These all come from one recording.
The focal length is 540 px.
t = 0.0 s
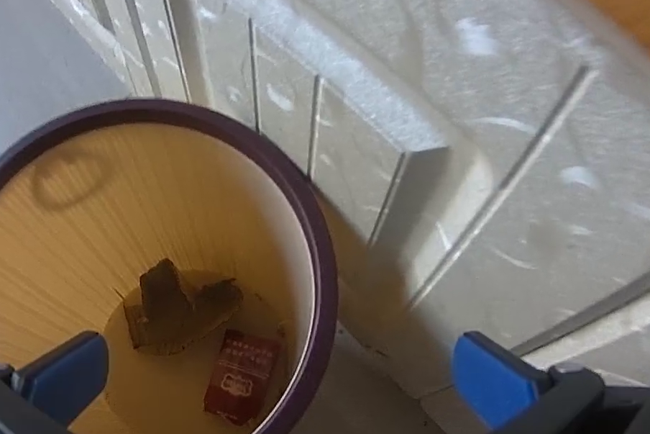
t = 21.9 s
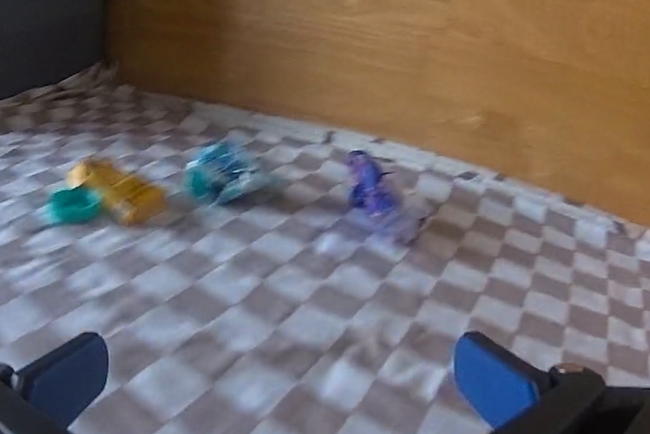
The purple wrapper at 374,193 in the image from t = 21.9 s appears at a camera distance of 482 mm.
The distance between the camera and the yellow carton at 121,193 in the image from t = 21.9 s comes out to 480 mm.
